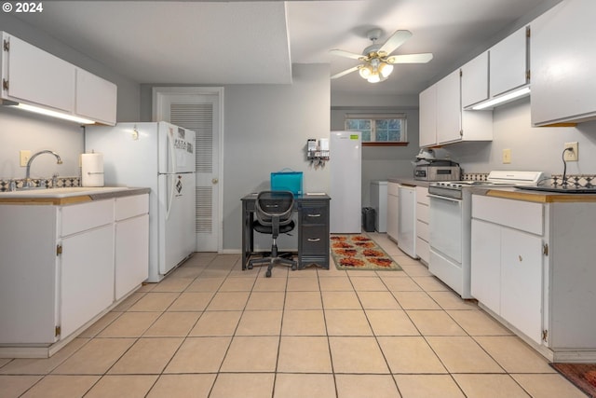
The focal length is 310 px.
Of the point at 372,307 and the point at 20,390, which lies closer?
the point at 20,390

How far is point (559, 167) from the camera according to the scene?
7.62 ft

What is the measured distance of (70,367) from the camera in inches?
64.5

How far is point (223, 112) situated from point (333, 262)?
7.69 ft

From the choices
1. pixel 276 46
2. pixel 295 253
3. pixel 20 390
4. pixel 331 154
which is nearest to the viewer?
pixel 20 390

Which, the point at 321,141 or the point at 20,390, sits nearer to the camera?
the point at 20,390

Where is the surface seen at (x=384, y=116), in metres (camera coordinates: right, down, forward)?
(1.70, -1.62, 6.07)

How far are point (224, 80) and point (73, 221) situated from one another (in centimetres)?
255

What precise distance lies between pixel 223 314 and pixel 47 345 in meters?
1.02

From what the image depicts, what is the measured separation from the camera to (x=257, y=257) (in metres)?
3.82

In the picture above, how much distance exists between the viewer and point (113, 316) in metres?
2.25

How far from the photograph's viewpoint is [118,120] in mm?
3527

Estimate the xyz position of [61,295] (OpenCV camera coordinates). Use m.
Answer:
(-1.35, 0.55, 1.75)

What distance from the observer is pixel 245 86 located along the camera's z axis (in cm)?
395

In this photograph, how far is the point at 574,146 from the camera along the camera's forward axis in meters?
2.18

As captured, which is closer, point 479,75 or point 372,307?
point 372,307

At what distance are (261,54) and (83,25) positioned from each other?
4.71 ft

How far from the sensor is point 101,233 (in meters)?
2.11

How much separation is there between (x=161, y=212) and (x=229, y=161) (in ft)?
4.15

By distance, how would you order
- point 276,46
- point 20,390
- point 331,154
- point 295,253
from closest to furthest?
point 20,390 < point 276,46 < point 295,253 < point 331,154

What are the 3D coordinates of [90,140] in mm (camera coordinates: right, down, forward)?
(-1946, -551, 2879)

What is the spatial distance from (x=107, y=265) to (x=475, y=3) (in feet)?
11.9

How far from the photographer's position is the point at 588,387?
145cm
